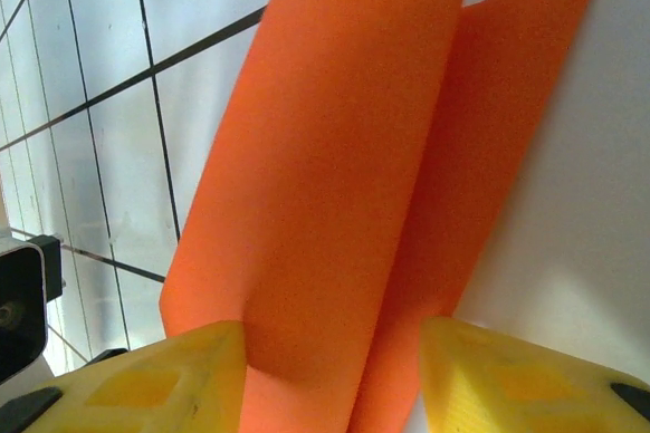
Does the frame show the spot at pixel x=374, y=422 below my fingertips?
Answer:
yep
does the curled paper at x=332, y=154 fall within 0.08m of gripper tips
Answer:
yep
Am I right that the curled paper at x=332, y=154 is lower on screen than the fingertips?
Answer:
nope
